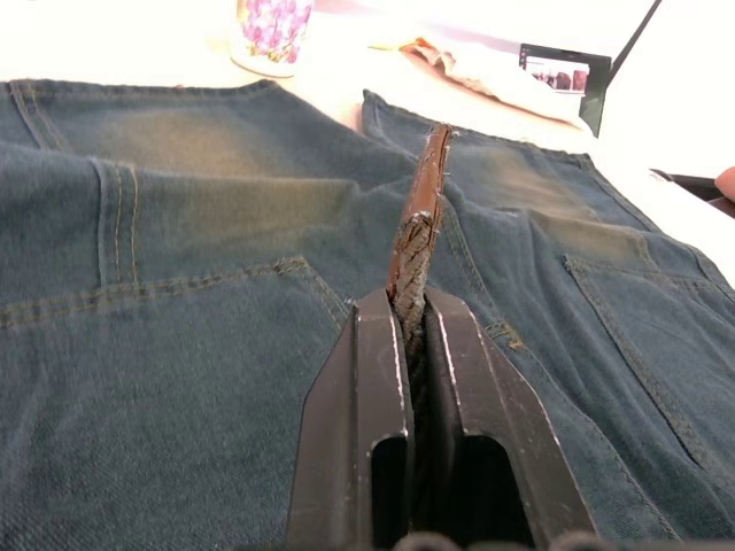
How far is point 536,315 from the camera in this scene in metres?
0.26

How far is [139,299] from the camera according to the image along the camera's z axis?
7.31 inches

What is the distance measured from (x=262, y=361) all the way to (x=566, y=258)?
22.8 cm

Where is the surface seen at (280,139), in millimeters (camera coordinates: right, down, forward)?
(-64, -98, 331)

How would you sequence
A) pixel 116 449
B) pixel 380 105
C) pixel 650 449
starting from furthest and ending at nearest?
pixel 380 105 > pixel 650 449 > pixel 116 449

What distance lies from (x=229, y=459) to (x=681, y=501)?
0.18 m

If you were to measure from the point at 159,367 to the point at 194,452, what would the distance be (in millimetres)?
37

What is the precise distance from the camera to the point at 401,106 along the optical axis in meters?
0.47

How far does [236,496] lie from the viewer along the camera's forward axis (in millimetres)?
139

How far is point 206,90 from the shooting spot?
0.35 metres

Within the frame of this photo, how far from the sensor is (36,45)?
351mm

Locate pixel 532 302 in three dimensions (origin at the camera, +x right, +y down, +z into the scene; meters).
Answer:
(0.097, 0.017, 0.266)

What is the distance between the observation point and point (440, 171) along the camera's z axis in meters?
0.10

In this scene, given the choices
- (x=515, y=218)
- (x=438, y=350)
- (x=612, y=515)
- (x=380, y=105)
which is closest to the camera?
(x=438, y=350)

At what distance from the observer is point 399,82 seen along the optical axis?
0.54 metres

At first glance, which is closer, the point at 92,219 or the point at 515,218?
the point at 92,219

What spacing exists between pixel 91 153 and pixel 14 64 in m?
0.14

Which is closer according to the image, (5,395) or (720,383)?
(5,395)

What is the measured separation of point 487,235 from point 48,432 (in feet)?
0.78

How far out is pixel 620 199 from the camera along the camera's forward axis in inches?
18.10

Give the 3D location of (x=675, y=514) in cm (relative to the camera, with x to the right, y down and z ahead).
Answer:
(12.5, 9.8, 18.0)

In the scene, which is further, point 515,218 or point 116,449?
point 515,218

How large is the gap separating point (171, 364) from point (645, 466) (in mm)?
203
